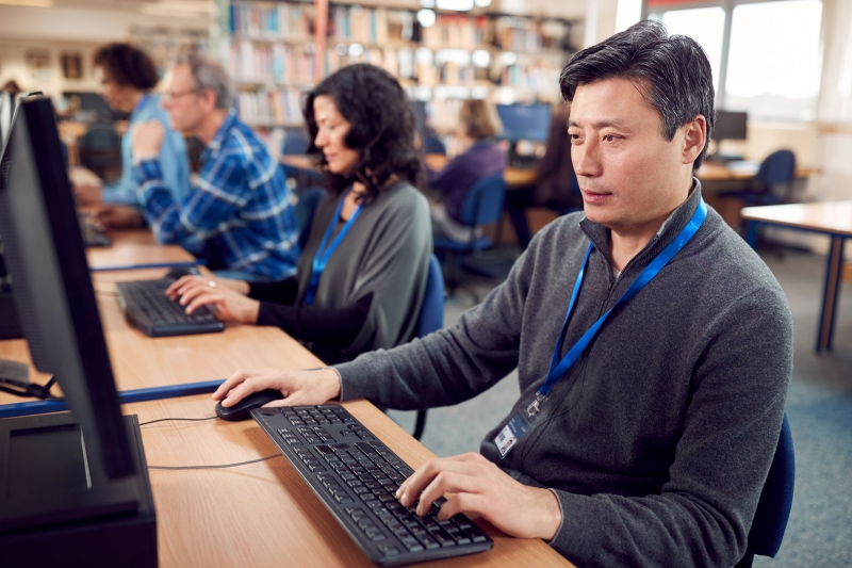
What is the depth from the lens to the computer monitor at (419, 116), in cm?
604.7
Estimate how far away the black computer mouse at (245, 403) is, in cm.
113.7
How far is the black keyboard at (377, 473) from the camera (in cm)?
88.0
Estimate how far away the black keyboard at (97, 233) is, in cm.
266.1
